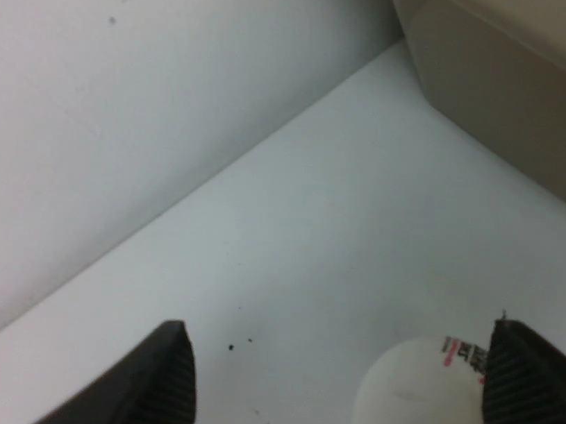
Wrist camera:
Looking at this photo, what's the depth of the point at (149, 400), in cm?
9.3 centimeters.
Estimate the camera's range to the point at (312, 170). Answer in cm.
21.2 centimeters.
Find the distance between the point at (109, 44) and the camera. Answer in cm.
17.2 centimeters.
Would you say the point at (103, 77) sits under 40 centimeters away from the camera? Return a boolean.
True
please estimate depth for the point at (275, 248)
Answer in cm.
19.9 centimeters.
Report the point-to-point distance between the point at (312, 170) and the point at (102, 353). Answer in cm.
8.7 centimeters.
How far are the point at (149, 400) and the point at (103, 77) from each other, in cm?
11.0 centimeters.
how far apart the point at (248, 68) and the point at (109, 44)
Answer in cm.
5.0 centimeters.
